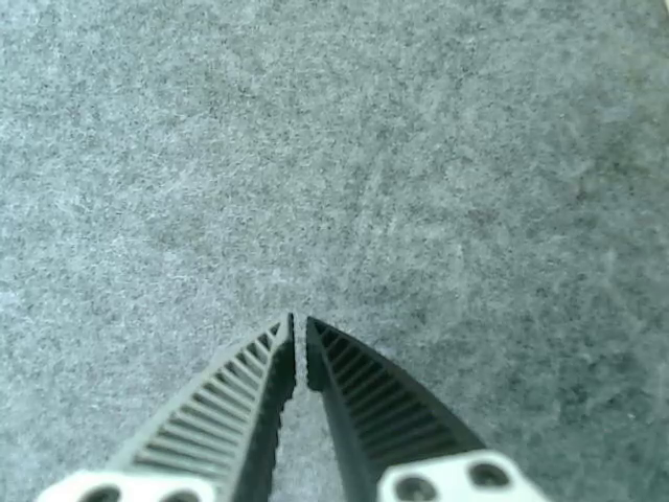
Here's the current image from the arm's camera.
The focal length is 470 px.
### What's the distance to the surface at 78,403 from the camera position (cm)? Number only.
16.5

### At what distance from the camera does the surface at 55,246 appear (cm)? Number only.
17.6

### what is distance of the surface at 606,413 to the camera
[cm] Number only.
14.5

